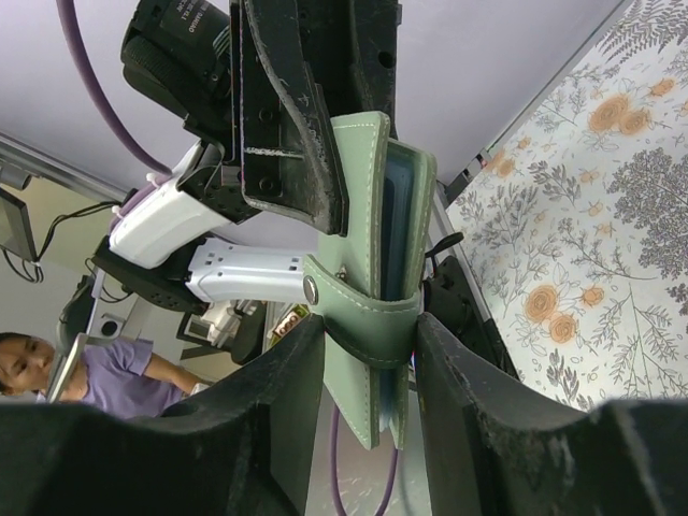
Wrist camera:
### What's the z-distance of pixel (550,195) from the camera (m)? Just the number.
0.503

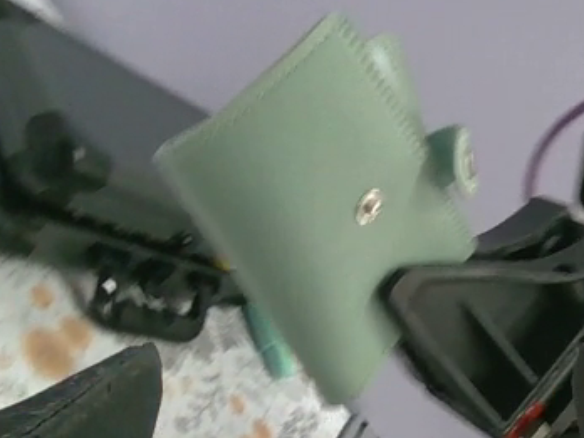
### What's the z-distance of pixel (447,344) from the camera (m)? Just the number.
0.248

